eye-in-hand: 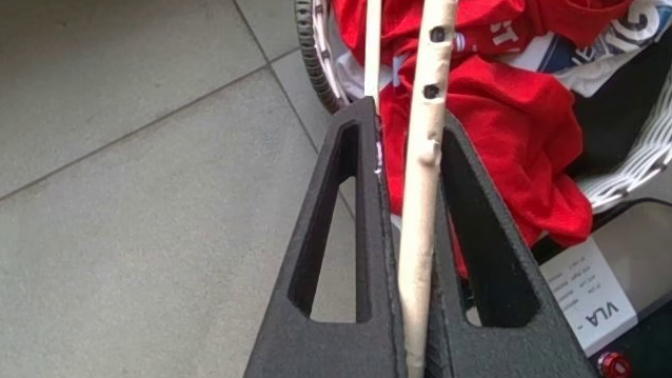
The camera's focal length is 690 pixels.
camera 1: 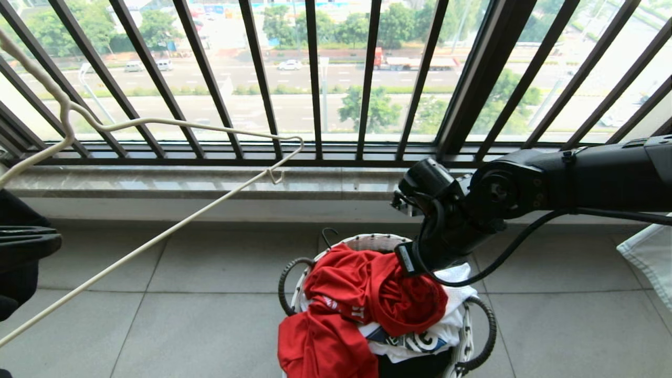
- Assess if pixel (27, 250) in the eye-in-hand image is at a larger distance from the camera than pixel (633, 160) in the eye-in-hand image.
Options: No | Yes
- Yes
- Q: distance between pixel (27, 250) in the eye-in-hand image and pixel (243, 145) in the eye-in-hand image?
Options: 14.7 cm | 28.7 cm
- 28.7 cm
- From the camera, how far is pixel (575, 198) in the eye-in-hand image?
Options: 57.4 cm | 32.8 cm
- 57.4 cm
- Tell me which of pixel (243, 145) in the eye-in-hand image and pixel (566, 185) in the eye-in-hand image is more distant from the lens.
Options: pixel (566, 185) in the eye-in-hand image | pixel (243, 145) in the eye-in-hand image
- pixel (243, 145) in the eye-in-hand image
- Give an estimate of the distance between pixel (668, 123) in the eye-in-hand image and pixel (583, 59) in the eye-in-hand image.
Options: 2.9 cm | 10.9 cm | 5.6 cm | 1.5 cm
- 10.9 cm
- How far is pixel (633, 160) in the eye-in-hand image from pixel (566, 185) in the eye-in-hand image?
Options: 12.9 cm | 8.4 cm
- 8.4 cm
